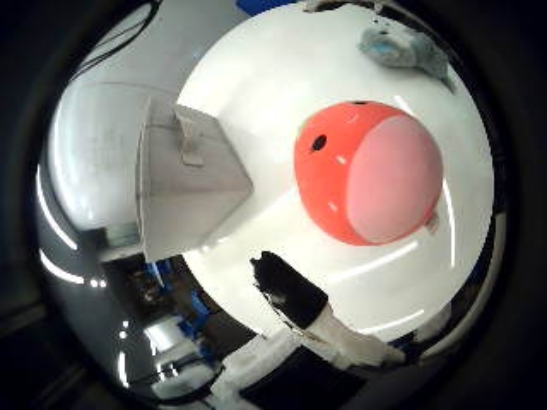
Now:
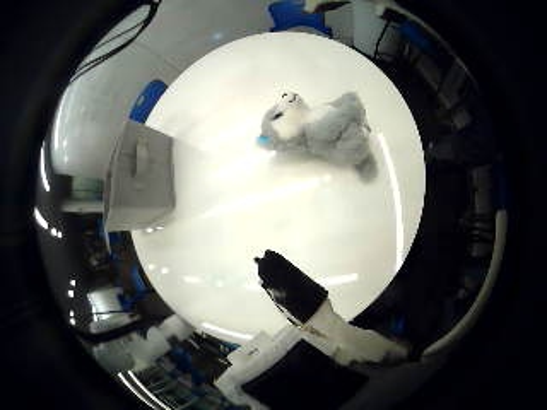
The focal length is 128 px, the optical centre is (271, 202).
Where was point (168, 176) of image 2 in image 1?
[230, 153]
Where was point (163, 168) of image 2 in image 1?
[220, 143]
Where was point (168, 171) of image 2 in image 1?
[228, 147]
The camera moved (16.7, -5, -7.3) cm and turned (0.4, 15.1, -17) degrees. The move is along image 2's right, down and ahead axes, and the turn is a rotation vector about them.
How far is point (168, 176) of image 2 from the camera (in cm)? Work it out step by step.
Same point in image 1: (230, 153)
Lens distortion: too large to triangulate
Depth ≈ 27.3 cm
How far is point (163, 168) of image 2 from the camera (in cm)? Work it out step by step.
Same point in image 1: (220, 143)
Lens distortion: too large to triangulate
Depth ≈ 26.1 cm
